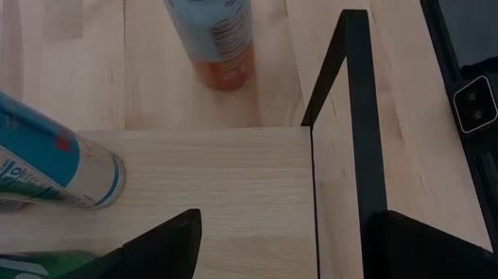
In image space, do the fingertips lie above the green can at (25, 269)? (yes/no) yes
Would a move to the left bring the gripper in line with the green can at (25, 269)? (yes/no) yes
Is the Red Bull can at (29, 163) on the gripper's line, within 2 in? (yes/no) no
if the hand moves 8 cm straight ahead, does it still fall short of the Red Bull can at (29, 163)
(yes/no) no
